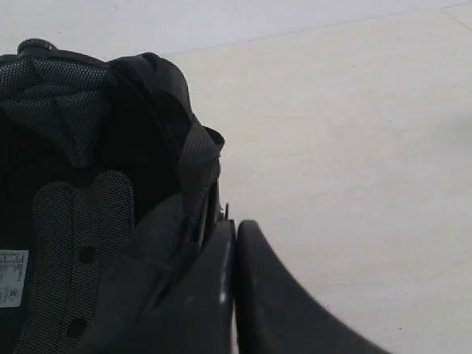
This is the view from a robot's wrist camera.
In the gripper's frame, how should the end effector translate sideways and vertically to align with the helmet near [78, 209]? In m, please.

Left by 0.120 m, then down by 0.083 m.

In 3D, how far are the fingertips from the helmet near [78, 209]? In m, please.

0.225 m.

